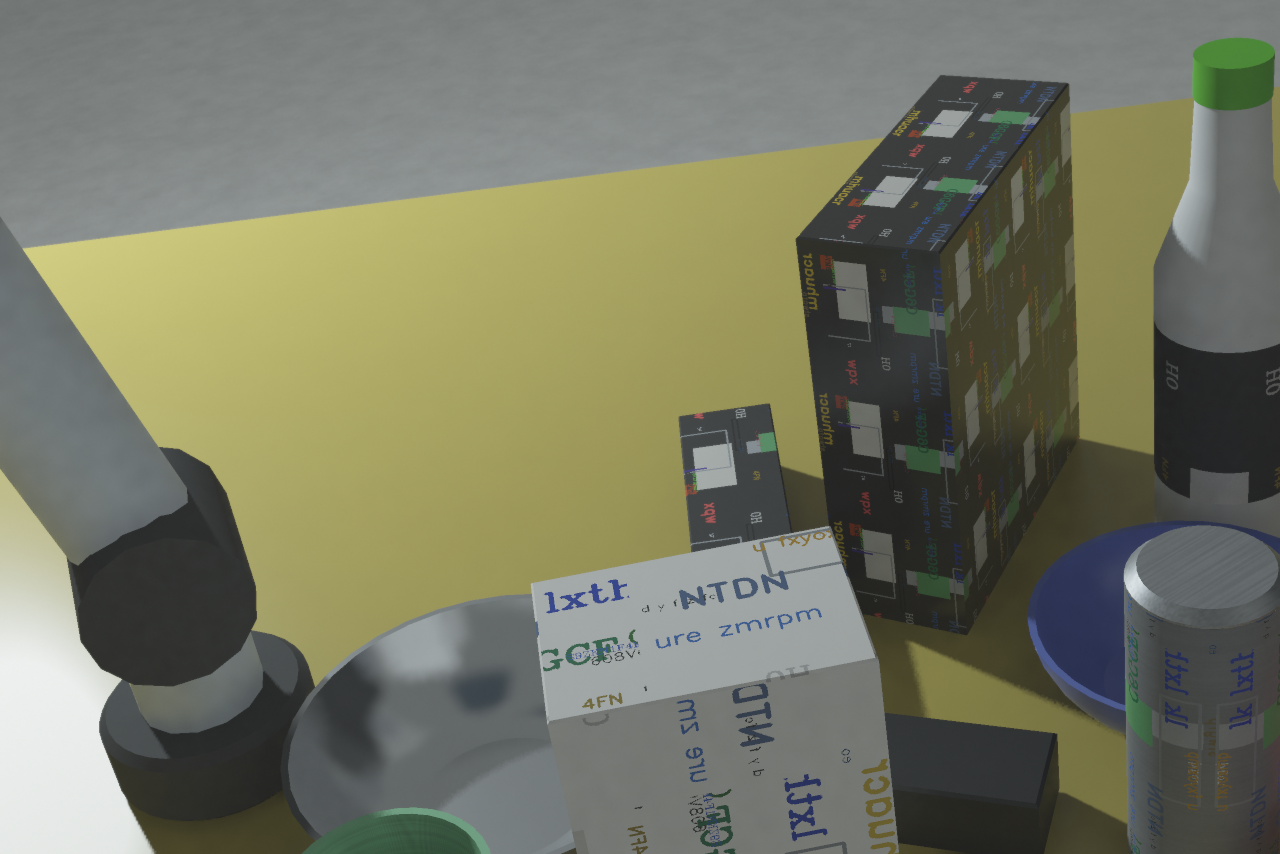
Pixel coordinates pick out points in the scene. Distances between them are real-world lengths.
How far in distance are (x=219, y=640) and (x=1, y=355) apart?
5.77 inches

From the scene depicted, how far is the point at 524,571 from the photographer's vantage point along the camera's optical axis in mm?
910

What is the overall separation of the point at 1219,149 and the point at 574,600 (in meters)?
0.32

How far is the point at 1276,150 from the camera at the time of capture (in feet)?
3.80

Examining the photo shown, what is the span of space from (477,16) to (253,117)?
540 millimetres

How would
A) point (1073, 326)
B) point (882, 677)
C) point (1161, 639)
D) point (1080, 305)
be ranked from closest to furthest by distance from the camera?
point (1161, 639) < point (882, 677) < point (1073, 326) < point (1080, 305)

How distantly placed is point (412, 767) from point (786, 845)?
243 mm

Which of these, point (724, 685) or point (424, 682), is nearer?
point (724, 685)

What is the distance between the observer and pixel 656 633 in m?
0.59

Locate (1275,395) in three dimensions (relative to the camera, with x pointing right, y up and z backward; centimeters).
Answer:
(26.0, 1.3, -78.1)

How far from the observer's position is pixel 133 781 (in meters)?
0.79

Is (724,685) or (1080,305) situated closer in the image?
(724,685)

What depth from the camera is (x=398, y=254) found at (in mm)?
1218

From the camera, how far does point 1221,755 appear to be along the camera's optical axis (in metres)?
0.64

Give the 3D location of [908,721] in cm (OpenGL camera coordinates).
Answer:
(10.4, -11.4, -73.9)

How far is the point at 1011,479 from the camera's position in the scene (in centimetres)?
84.6

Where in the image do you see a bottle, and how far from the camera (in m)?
(1222, 305), 0.757 m

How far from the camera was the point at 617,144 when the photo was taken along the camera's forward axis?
3.19 metres
